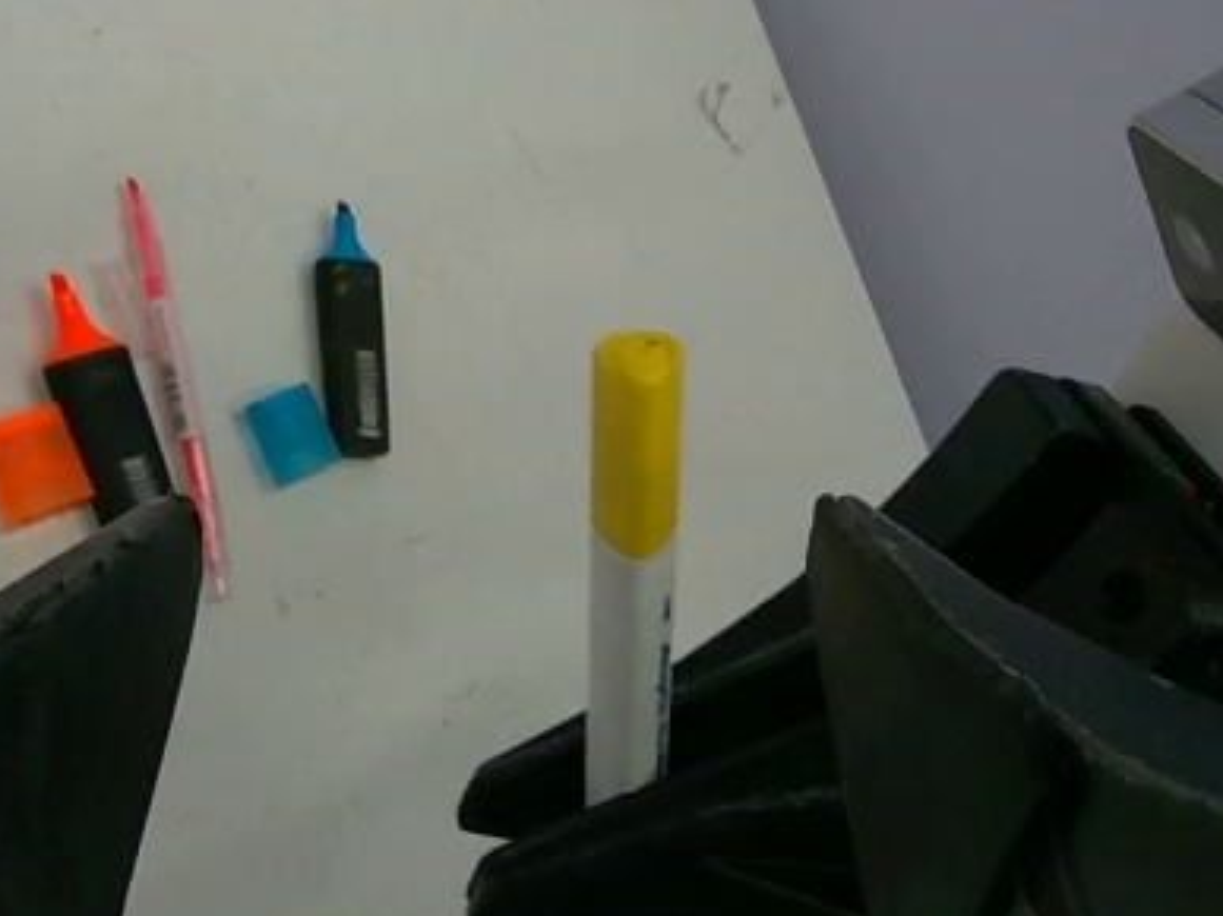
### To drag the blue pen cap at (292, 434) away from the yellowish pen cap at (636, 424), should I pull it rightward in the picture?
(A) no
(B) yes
A

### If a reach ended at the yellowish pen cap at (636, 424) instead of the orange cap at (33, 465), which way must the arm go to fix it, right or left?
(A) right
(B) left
B

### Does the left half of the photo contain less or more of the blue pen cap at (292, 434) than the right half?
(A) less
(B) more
B

